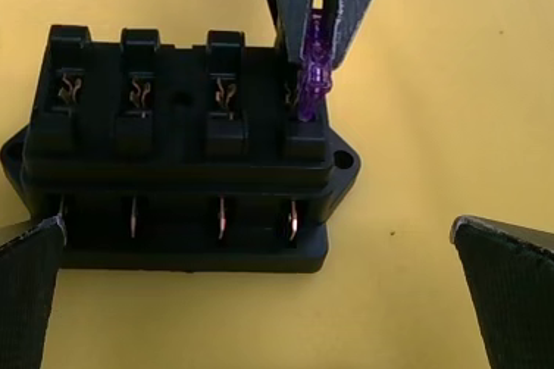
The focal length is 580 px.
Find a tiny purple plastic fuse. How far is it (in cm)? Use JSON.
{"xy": [315, 80], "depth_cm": 10.5}
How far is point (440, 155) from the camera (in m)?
0.138
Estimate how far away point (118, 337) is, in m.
0.114
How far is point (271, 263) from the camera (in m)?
0.118
